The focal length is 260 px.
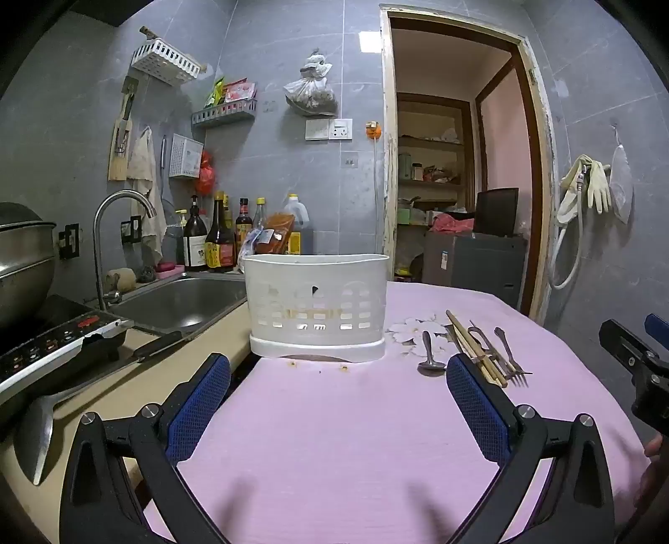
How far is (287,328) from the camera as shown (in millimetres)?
312

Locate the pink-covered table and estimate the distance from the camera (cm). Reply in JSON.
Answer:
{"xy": [335, 440], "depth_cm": 18.9}

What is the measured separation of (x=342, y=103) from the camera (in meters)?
0.78

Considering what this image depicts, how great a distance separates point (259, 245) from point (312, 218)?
0.736ft

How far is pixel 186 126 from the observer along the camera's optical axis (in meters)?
0.73

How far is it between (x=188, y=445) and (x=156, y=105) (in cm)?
98.3

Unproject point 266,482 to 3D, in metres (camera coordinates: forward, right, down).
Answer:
(0.140, -0.051, 0.146)

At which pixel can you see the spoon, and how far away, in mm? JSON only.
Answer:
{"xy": [430, 356], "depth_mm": 311}

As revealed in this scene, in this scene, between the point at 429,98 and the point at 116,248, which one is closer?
the point at 116,248

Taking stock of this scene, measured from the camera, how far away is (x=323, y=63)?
2.312 feet

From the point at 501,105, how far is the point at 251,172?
5.645 ft

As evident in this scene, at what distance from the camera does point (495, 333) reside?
376 mm

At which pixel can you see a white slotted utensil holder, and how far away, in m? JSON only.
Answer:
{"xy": [318, 308], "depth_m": 0.301}

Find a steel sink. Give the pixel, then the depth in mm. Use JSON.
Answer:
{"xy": [184, 301], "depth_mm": 698}

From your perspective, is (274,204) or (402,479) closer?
(402,479)

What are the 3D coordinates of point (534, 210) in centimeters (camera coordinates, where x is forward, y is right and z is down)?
(86.8, 89.3, -32.2)

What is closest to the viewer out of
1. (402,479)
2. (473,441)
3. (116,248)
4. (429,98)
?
(402,479)

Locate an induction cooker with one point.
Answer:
(50, 339)

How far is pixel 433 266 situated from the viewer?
149.2 cm

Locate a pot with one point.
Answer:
(23,260)

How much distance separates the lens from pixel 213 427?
0.614 ft

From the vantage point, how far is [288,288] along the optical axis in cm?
29.8

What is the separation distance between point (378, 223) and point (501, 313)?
1.777ft
